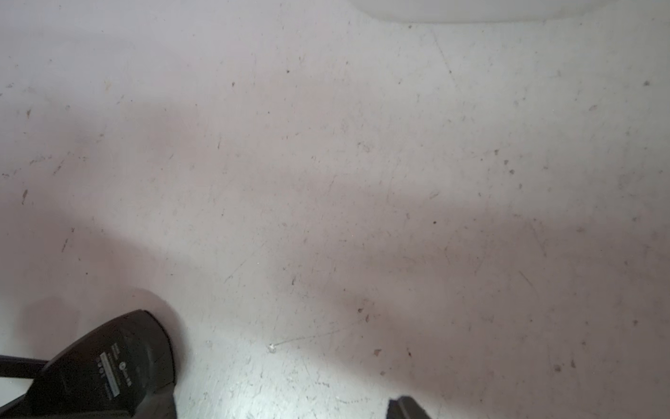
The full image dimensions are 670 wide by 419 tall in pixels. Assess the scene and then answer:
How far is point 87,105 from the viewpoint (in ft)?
0.718

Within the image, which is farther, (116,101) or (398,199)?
(116,101)

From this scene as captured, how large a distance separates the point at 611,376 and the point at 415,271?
0.294 feet

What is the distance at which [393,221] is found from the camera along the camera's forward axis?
17.8 centimetres

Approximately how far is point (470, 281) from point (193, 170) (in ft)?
0.560

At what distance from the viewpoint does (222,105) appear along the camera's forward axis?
20.5 cm

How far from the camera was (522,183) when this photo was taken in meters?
0.176

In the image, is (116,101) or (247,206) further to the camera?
(116,101)

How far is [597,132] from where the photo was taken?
177 mm

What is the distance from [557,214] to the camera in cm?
17.1

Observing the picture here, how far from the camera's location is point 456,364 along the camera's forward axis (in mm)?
161

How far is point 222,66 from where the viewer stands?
8.31 inches

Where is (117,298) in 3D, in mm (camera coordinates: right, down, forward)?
(-141, 53, 186)

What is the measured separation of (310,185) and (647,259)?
15.8 centimetres

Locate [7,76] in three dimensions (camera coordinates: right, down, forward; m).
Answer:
(-0.271, -0.104, 0.235)

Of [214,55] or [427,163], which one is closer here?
[427,163]

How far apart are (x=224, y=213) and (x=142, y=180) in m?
0.066

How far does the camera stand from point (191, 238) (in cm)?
18.9

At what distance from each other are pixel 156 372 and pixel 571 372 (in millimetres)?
204

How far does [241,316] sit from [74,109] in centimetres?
19.6

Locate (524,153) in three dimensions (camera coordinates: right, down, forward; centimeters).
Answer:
(9.3, -2.5, 17.9)
